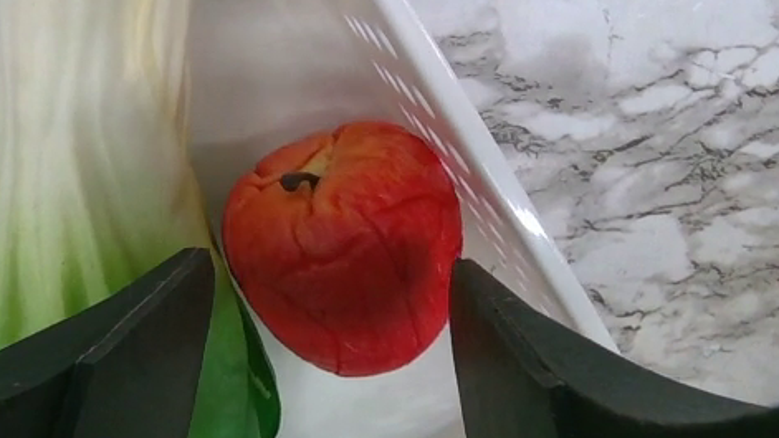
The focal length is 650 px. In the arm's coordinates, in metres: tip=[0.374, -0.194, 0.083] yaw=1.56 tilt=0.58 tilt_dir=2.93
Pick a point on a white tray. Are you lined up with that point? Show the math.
White tray: at (306, 37)
Spot straight below the gripper: (323, 263)
Error right in the picture: about 0.000 m
Error up in the picture: about 0.048 m
Picture right, in the arm's axes = (cos(yaw), sin(yaw)) = (cos(1.56), sin(1.56)) = (0.011, 1.000)
Picture up, in the arm's axes = (-sin(yaw), cos(yaw)) = (-1.000, 0.011)
Move = error right * picture right + error up * picture up = 0.000 * (0.011, 1.000) + 0.048 * (-1.000, 0.011) = (-0.048, 0.001) m
Goal = tip + move = (0.374, -0.194) + (-0.048, 0.001) = (0.326, -0.193) m
Length of the move = sqrt((-0.048)^2 + 0.001^2) = 0.048 m
Lined up (within 0.02 m)? 0.048 >= 0.02, so no
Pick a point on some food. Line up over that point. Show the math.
Food: at (343, 227)
Spot straight below the gripper: (323, 263)
Error right in the picture: about 0.005 m
Error up in the picture: about 0.008 m
Picture right, in the arm's axes = (cos(yaw), sin(yaw)) = (cos(1.56), sin(1.56)) = (0.011, 1.000)
Picture up, in the arm's axes = (-sin(yaw), cos(yaw)) = (-1.000, 0.011)
Move = error right * picture right + error up * picture up = 0.005 * (0.011, 1.000) + 0.008 * (-1.000, 0.011) = (-0.008, 0.005) m
Goal = tip + move = (0.374, -0.194) + (-0.008, 0.005) = (0.366, -0.189) m
Length of the move = sqrt((-0.008)^2 + 0.005^2) = 0.009 m
Already lined up (within 0.02 m)? 0.009 < 0.02, so yes
